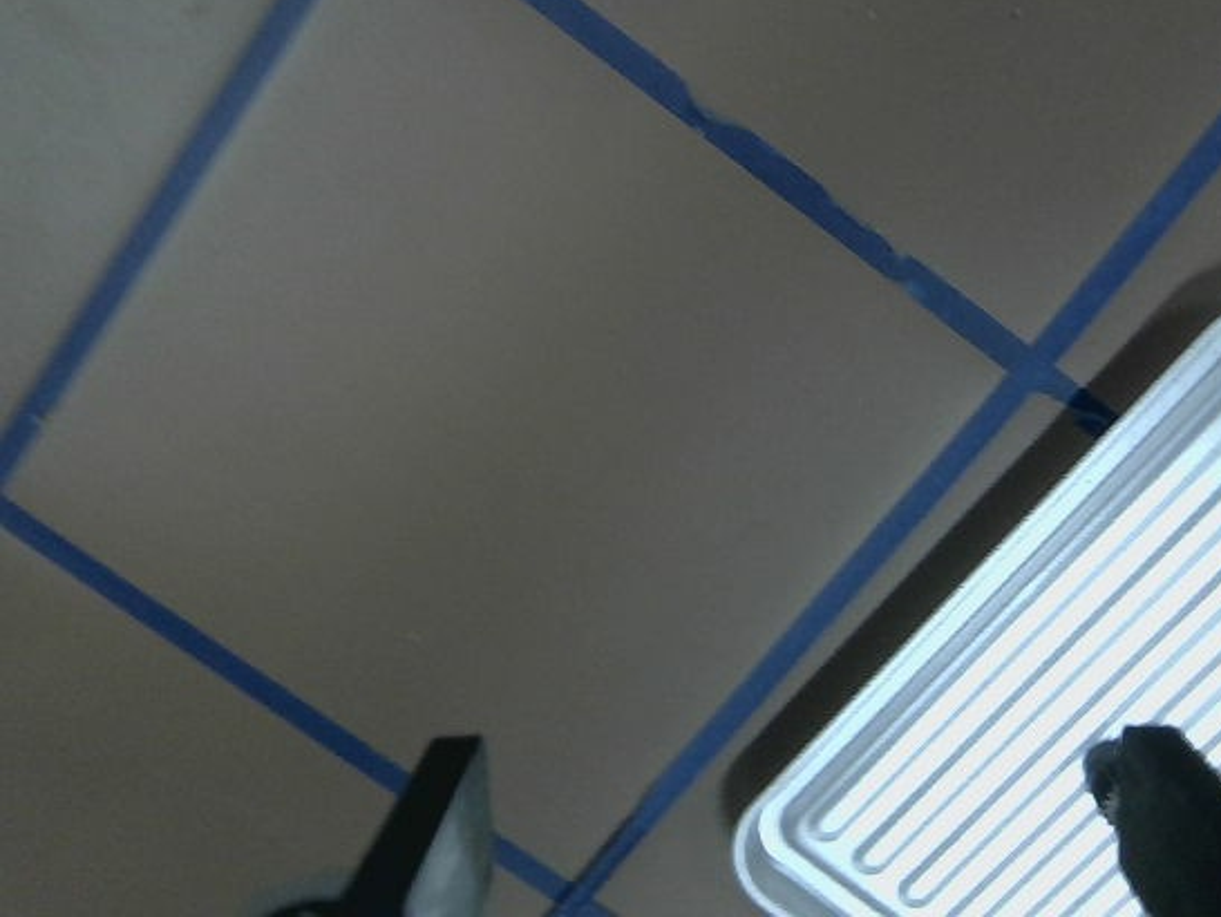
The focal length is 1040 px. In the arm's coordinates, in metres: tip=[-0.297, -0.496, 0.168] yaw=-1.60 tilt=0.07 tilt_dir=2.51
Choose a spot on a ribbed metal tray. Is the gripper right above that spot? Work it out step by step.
Ribbed metal tray: pixel (1219, 580)
Spot straight below the gripper: (779, 474)
Gap right in the image ≈ 0.136 m
Gap up in the image ≈ -0.034 m
Image right, in the arm's axes = (cos(yaw), sin(yaw)) = (cos(-1.60), sin(-1.60)) = (-0.029, -1.000)
Image up, in the arm's axes = (-sin(yaw), cos(yaw)) = (1.000, -0.029)
Move = gap right × image right + gap up × image up = 0.136 × (-0.029, -1.000) + (-0.034) × (1.000, -0.029) = (-0.038, -0.135) m
Target = tip + move = (-0.297, -0.496) + (-0.038, -0.135) = (-0.335, -0.631) m
Length of the move = √((-0.038)² + (-0.135)²) = 0.140 m
Lined up (within 0.02 m)? 0.140 ≥ 0.02, so no
